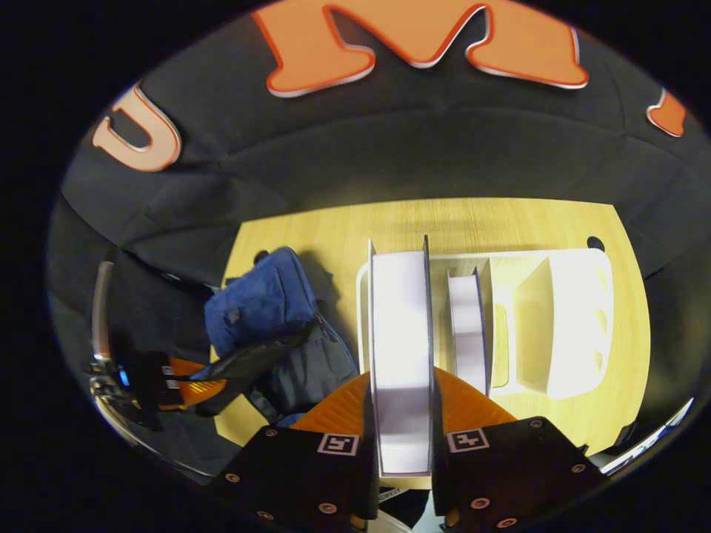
How far from the camera would you say the spot at (365, 144) is in centimeters? Tell me briefly. Looks like 32.0 centimetres.
How far does the spot at (365, 144) sit from the spot at (301, 437) in centimeters? Tell me briefly. ~38.2 centimetres
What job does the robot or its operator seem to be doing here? A white, folder-like item is being moved at a pale bin on a wooden table.
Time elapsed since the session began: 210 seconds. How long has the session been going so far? The session has been going for 210 seconds.
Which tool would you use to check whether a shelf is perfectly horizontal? A spirit level
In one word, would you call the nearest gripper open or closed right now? Closed
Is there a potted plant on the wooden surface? No, there isn't one.
Give the 3D distance separating the schoolbag at (265, 311) and the spot at (569, 326). I need it in centimeters. Answer in a sentence. My estimate is 49.7 centimetres.
